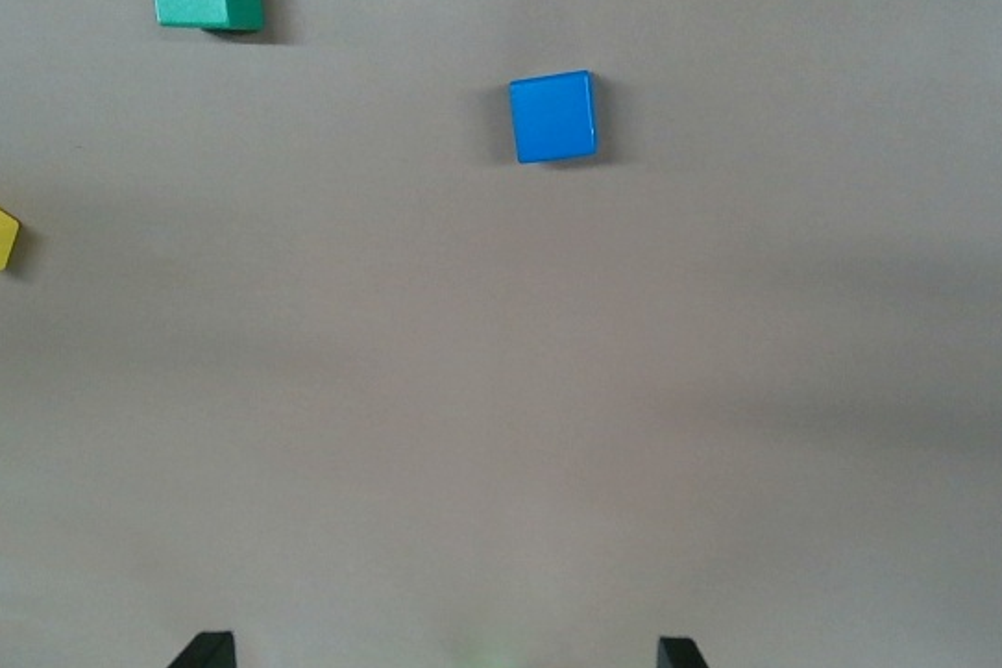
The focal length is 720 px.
the blue cube at (553,117) aperture needed ... 5.2 centimeters.
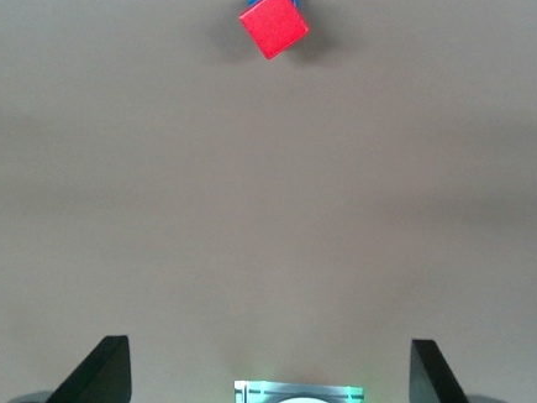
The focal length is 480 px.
the red block at (275,24) aperture needed ... 4.9 centimeters.
